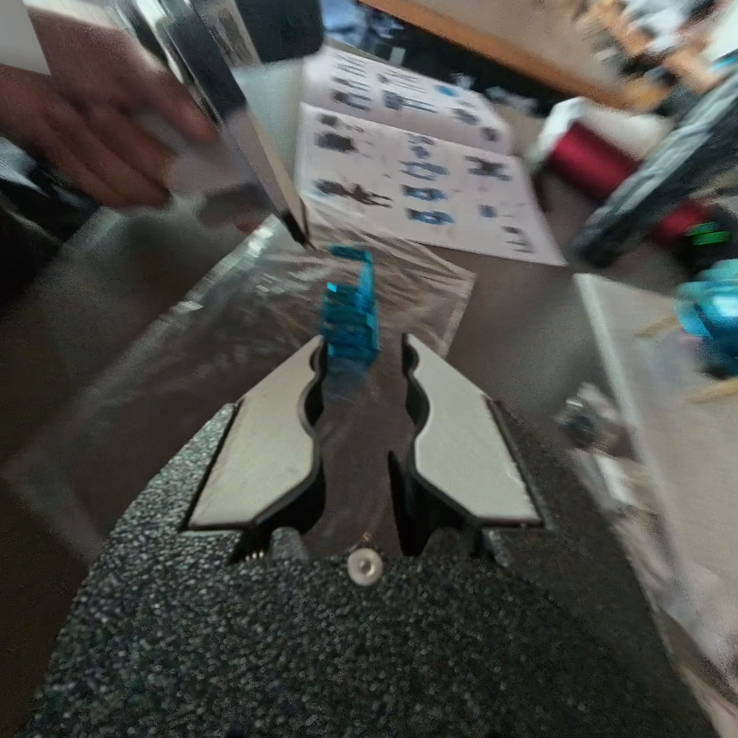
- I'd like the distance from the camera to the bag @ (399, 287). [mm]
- 265 millimeters.
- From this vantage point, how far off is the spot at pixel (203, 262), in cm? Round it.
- 23 centimeters.
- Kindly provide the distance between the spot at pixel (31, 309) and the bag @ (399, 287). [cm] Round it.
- 24 centimeters.
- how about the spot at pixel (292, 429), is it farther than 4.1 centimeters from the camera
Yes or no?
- Yes.
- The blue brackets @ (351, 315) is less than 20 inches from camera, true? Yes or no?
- Yes.
